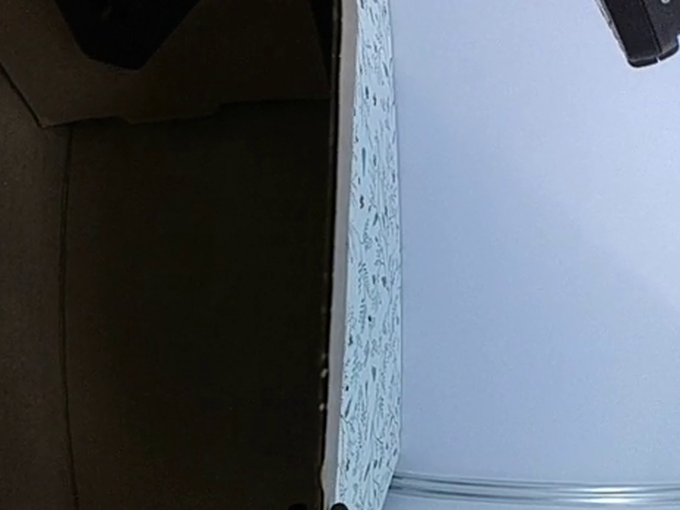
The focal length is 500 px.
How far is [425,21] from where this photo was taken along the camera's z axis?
669 millimetres

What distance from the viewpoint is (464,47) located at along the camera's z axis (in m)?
0.665

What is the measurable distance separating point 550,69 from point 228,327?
66.9 centimetres

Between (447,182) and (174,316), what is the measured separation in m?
0.635

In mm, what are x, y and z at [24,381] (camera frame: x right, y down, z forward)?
(-95, 38, 127)

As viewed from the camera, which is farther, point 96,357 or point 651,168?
point 651,168

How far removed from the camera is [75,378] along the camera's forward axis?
0.142 m

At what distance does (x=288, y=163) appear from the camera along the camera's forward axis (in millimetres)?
122

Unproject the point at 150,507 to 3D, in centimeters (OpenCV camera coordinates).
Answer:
(-6.0, 8.1, 13.9)

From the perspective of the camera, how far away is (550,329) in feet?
2.401

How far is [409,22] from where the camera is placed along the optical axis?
676 millimetres

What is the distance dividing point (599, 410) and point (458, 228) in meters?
0.396

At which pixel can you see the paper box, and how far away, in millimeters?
(193,299), 132 millimeters

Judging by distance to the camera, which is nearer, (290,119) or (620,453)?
(290,119)

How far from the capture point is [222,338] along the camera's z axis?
13.0cm

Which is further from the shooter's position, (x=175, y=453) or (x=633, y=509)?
(x=633, y=509)

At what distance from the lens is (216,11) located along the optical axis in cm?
9.5

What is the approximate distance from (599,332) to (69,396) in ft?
2.484
